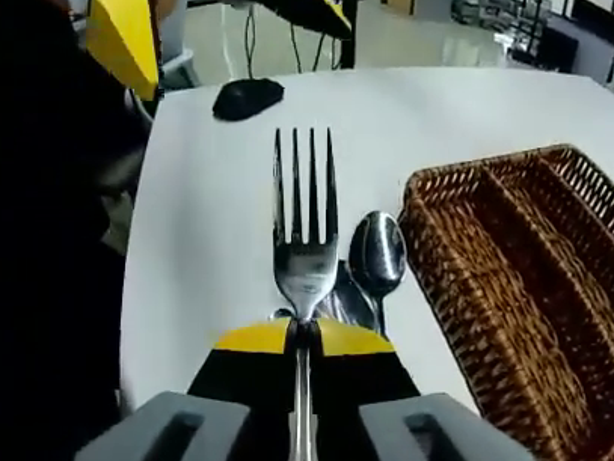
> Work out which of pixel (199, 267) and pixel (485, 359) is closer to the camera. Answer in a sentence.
I'd say pixel (485, 359).
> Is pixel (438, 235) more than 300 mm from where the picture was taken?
No.
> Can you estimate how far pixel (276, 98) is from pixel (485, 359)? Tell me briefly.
approx 385 mm
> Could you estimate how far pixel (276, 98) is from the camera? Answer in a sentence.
That's 405 mm.
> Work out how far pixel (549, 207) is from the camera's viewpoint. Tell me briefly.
Maybe 254 mm.
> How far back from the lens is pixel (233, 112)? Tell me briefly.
373 mm from the camera.
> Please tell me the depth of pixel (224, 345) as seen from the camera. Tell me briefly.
Roughly 96 mm from the viewpoint.
